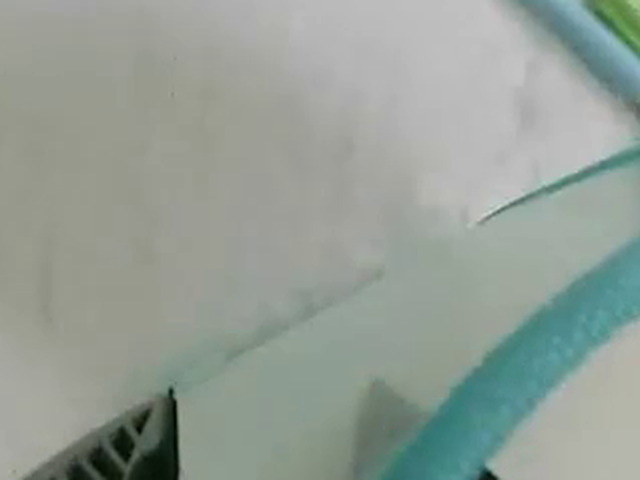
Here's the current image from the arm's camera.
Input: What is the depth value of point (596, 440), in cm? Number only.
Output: 31.8
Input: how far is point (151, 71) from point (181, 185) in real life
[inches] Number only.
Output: 1.6
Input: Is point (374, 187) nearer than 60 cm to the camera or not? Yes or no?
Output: Yes.
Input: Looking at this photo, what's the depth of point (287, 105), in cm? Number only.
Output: 31.3
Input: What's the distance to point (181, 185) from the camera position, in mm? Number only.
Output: 302
